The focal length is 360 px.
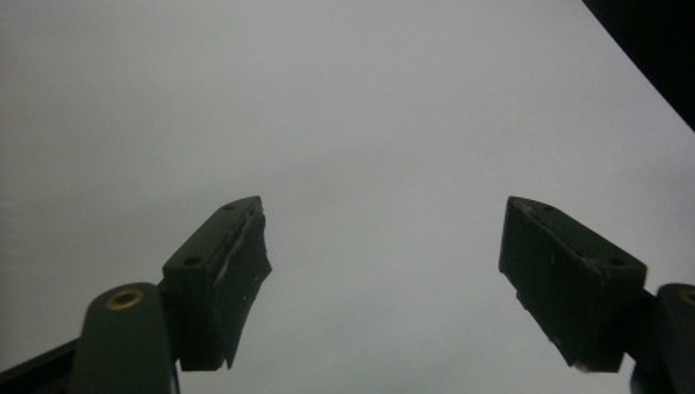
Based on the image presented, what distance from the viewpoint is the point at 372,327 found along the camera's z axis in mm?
216

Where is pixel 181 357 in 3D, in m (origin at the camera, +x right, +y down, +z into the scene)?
(-0.034, 0.032, 0.071)

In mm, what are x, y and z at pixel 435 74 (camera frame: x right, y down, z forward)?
(83, -117, 338)

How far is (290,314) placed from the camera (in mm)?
205

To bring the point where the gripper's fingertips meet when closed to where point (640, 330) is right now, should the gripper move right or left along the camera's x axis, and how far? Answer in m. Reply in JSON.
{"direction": "right", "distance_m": 0.045}

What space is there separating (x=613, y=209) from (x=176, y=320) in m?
0.384

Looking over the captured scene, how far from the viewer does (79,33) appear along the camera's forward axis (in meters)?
0.244

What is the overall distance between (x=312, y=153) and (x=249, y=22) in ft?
0.440

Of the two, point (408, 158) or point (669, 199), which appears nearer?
point (408, 158)

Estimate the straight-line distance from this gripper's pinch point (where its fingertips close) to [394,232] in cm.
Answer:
13.9

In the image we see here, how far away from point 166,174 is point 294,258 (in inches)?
3.71

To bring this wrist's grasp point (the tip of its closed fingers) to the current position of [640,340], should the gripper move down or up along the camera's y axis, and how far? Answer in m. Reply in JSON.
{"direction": "down", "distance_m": 0.019}

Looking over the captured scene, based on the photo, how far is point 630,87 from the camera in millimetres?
438

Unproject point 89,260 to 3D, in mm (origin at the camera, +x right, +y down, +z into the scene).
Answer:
(-136, 33, 186)

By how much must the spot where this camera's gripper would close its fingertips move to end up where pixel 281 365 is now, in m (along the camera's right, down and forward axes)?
(-0.046, 0.083, 0.078)

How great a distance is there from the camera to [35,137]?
0.205 metres

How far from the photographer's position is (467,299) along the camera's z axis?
243 millimetres

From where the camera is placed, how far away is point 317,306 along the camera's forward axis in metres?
0.211

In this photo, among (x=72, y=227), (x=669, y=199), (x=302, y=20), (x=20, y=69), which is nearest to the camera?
(x=72, y=227)

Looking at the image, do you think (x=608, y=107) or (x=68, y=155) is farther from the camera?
(x=608, y=107)

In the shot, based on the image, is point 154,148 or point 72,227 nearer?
point 72,227

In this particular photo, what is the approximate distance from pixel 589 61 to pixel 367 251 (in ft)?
1.326

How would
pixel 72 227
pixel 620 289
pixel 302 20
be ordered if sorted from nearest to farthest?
pixel 620 289 → pixel 72 227 → pixel 302 20

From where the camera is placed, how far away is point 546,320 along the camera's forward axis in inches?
3.22

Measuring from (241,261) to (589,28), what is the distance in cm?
58.0

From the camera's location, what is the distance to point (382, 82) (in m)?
0.311

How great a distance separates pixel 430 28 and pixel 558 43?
0.186 m
